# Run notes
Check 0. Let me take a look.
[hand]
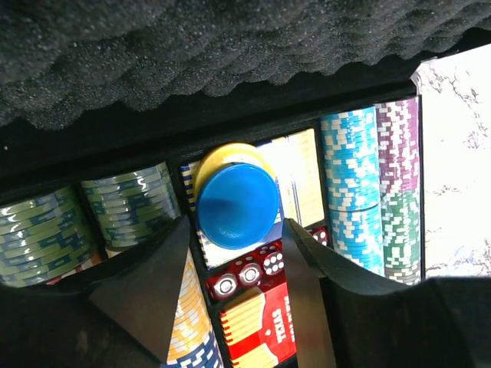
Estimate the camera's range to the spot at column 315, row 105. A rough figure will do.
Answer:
181 mm
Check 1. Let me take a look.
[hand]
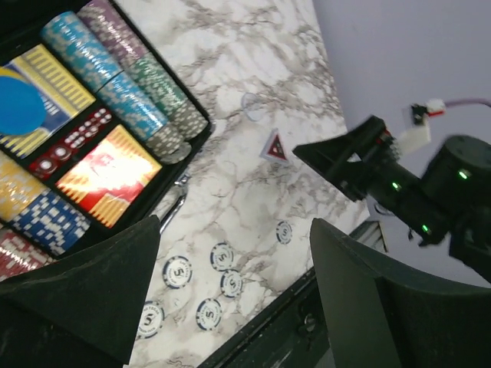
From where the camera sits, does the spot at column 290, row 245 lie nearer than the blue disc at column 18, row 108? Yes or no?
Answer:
no
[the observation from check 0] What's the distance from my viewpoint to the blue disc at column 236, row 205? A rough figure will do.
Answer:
168 mm
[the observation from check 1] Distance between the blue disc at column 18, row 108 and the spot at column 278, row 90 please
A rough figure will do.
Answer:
438 mm
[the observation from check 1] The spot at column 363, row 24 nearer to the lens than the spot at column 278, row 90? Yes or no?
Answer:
no
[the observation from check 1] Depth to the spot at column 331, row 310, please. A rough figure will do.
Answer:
112 mm
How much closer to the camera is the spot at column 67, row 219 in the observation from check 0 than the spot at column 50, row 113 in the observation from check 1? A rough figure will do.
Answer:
148 mm
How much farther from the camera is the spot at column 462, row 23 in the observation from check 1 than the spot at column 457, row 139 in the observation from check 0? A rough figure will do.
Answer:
265 mm
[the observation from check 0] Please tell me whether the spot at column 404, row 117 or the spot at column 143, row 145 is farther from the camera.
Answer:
the spot at column 404, row 117
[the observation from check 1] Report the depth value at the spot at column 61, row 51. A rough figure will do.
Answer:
286 mm
